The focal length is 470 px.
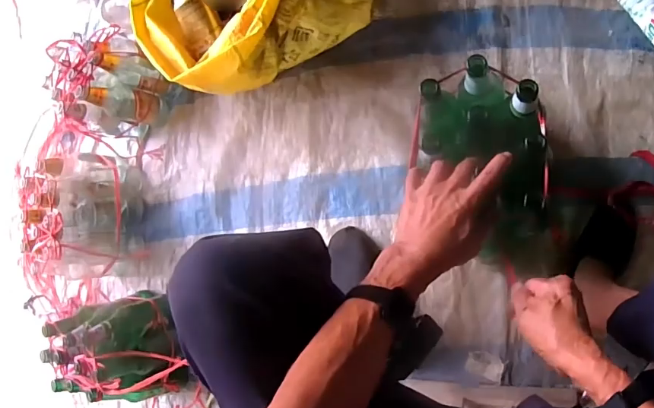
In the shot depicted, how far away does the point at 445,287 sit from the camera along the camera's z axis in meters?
0.769

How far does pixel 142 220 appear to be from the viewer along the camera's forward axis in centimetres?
104.4

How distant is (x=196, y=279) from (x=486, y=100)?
450 millimetres

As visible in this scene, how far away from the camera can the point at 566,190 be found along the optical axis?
2.418 ft

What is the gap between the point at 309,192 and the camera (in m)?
0.870

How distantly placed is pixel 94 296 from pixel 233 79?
0.658m

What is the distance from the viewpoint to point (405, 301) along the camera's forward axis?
423mm

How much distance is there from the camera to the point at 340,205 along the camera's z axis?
85.0 centimetres

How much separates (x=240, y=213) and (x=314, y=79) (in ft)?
0.971

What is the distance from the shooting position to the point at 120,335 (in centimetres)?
85.3

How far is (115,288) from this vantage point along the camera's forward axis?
42.38 inches

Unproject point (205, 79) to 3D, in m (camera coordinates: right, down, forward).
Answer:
(-0.211, -0.210, 0.752)

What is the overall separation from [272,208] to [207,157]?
0.200 meters

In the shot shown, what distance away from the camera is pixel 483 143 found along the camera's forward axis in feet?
2.039

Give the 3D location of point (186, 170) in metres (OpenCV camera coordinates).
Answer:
(-0.314, -0.082, 1.009)

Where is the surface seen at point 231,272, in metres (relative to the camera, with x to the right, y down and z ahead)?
(-0.082, 0.054, 0.391)
